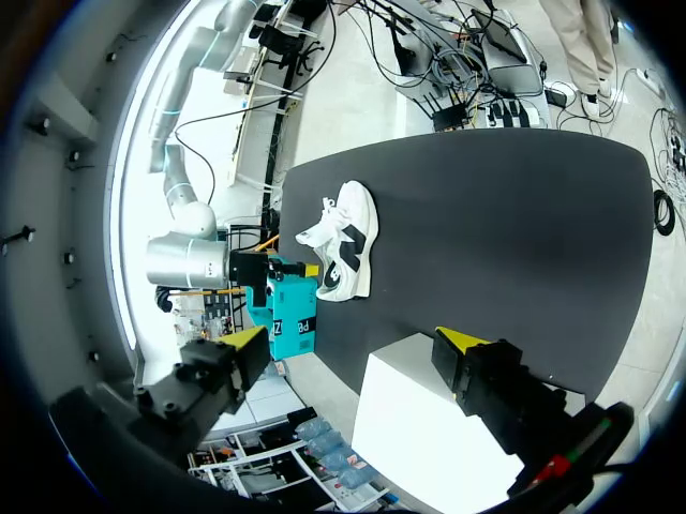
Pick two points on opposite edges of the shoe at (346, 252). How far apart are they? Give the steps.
True size ~ 26.3 cm
Edge pixels: (326, 197), (364, 298)
Size in the image = sqrt((364 - 326)**2 + (298 - 197)**2) = 108 px
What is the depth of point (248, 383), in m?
0.082
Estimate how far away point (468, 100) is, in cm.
83.0
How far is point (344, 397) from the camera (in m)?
1.937
